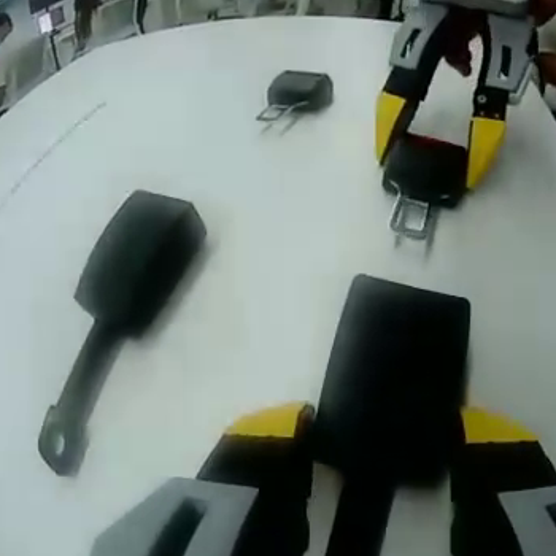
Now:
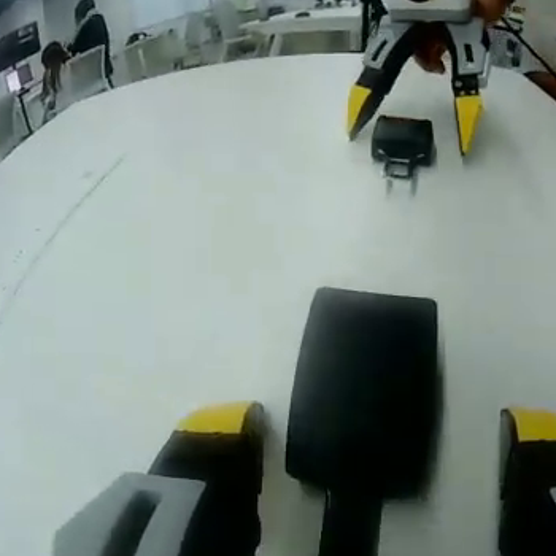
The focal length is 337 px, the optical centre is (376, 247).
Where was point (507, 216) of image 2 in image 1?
[358, 155]
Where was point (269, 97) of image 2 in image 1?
[234, 51]
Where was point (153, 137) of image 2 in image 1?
[131, 82]
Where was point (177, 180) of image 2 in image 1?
[127, 116]
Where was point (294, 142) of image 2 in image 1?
[223, 88]
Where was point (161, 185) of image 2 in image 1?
[116, 120]
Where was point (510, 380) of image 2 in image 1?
[252, 284]
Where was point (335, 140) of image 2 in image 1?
[255, 88]
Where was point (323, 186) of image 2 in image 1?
[217, 123]
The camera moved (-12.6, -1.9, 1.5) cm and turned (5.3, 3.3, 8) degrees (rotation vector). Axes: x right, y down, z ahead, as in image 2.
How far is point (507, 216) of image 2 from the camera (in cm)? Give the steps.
Match in image 1: (358, 155)
Lens distortion: too large to triangulate
Depth ≈ 22.3 cm
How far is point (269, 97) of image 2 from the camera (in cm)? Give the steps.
Match in image 1: (234, 51)
Lens distortion: too large to triangulate
Depth ≈ 39.4 cm
